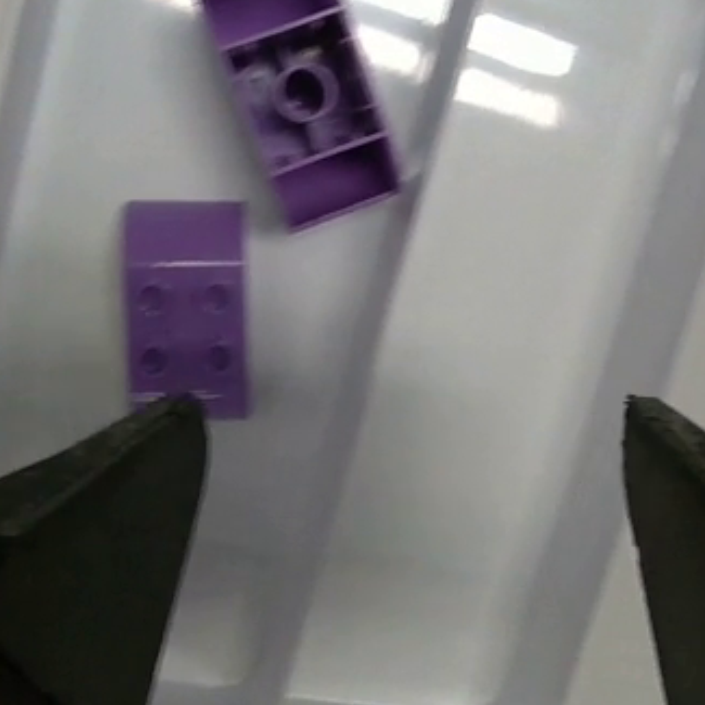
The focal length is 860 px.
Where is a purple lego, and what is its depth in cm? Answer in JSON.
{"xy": [276, 18], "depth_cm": 20.2}
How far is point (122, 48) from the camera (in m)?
0.23
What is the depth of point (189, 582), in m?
0.26
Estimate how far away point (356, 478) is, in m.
0.27
